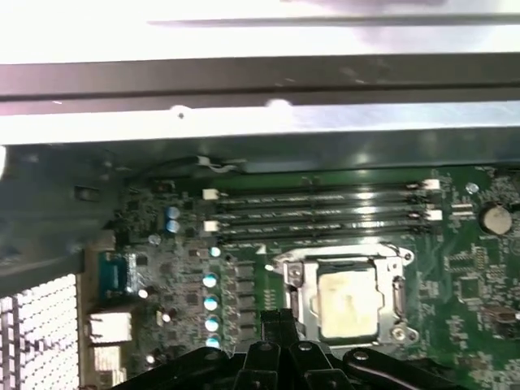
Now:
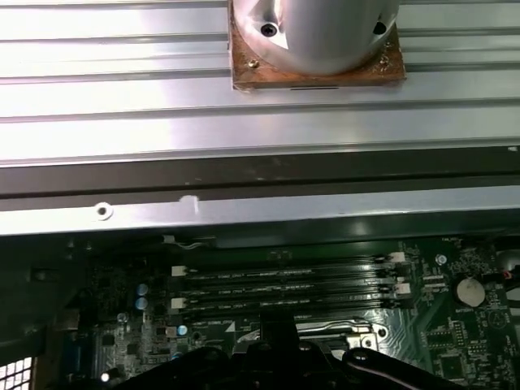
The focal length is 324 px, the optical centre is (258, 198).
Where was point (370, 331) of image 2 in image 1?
[397, 254]
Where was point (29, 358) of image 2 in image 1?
[72, 275]
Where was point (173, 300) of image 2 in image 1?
[206, 222]
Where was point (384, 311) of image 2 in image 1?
[412, 236]
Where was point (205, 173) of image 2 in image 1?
[298, 73]
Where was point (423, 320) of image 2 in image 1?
[448, 246]
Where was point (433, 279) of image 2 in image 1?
[461, 207]
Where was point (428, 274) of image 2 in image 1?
[457, 202]
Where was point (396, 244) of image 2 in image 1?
[428, 172]
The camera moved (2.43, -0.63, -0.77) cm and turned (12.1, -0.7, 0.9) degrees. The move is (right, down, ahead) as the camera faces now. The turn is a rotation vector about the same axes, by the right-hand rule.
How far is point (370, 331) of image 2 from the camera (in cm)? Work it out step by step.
Match in image 1: (397, 254)
Lens distortion: small
Corrected for the turn = (397, 254) rotated by (-12.1, 0.7, -0.9) degrees = (412, 326)
Shift in x = 412 − 370 = 42 px
Pixels from centre = 412 − 258 = 154 px
Depth = (focal length × move right − pixels from centre × move ahead) ÷ shift = (324 × 2.43 − 154 × (-0.77)) ÷ 42 = (787.32 − (-118.58)) ÷ 42 = 905.9 ÷ 42 = 21.6 cm
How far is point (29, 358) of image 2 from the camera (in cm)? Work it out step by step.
Match in image 1: (72, 275)
Lens distortion: small
Corrected for the turn = (72, 275) rotated by (-12.1, 0.7, -0.9) degrees = (65, 355)
Shift in x = 65 − 29 = 36 px
Pixels from centre = 65 − 258 = -193 px
Depth = (focal length × move right − pixels from centre × move ahead) ÷ shift = (324 × 2.43 − (-193) × (-0.77)) ÷ 36 = (787.32 − 148.61) ÷ 36 = 638.71 ÷ 36 = 17.7 cm
